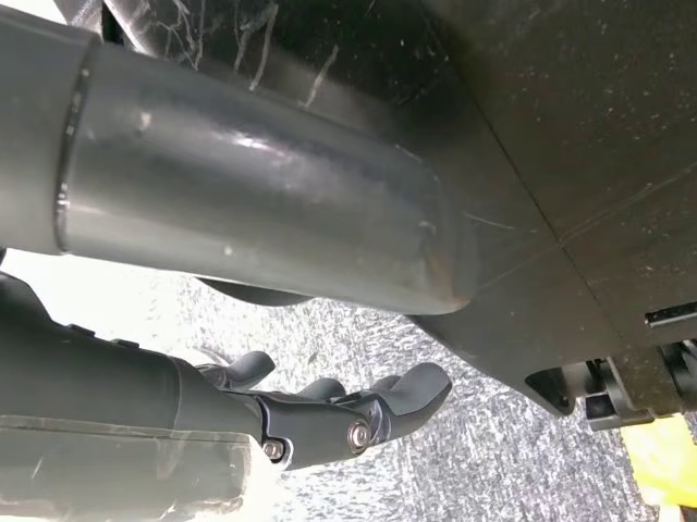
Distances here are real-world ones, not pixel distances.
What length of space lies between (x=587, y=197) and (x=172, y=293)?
1014 mm

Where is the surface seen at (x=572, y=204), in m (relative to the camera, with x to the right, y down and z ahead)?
(0.047, -0.012, 0.102)

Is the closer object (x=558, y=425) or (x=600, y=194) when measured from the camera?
(x=600, y=194)

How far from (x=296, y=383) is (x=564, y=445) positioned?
0.424 meters

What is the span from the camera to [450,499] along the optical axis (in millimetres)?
678

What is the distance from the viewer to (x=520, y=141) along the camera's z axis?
3.56 inches

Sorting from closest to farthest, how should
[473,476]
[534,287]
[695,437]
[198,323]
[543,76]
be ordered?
[543,76], [534,287], [695,437], [473,476], [198,323]

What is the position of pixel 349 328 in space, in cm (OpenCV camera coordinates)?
(0.0, 11.4, 78.6)

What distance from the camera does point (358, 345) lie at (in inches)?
30.45

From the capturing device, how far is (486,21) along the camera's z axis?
0.244 feet

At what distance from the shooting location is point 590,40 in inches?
2.97

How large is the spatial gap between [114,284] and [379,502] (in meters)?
0.759

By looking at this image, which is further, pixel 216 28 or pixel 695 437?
pixel 695 437

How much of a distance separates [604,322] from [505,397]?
557mm

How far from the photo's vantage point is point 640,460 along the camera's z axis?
55.9cm

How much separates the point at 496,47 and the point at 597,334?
0.346 feet

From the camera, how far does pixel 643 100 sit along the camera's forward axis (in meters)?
0.083

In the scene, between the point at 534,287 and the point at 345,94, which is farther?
the point at 534,287

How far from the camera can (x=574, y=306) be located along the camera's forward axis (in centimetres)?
13.4

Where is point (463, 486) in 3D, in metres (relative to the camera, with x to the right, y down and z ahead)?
(0.163, 0.322, 0.670)

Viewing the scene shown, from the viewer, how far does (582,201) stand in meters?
0.101

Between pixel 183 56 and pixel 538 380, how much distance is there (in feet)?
0.585

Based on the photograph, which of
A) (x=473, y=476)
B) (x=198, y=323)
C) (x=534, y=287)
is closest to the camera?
(x=534, y=287)
